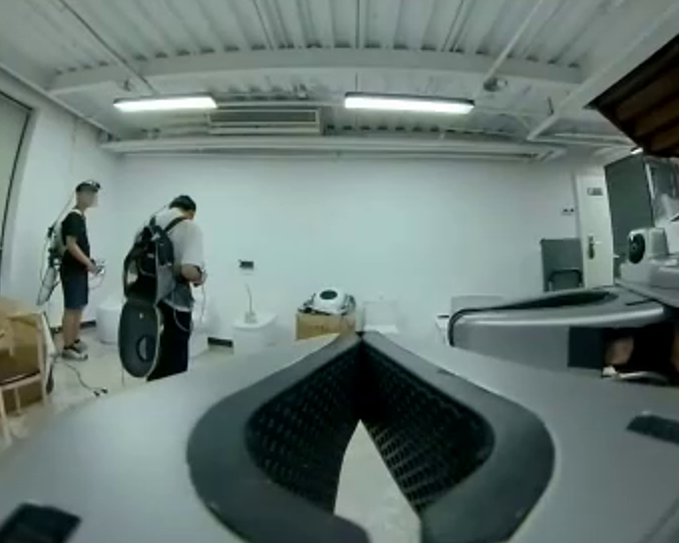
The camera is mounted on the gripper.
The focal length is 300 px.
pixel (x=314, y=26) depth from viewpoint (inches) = 69.3
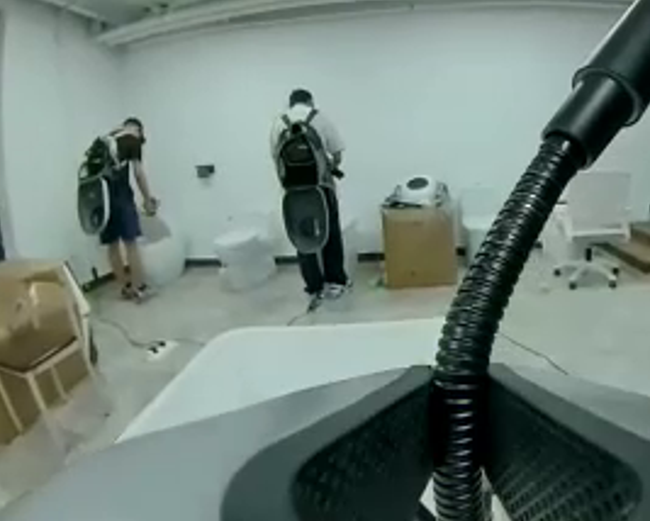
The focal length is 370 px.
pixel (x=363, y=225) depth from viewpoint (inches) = 143.2
